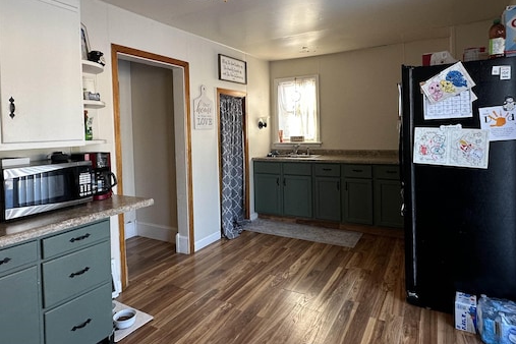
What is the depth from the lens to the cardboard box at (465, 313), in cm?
214.8
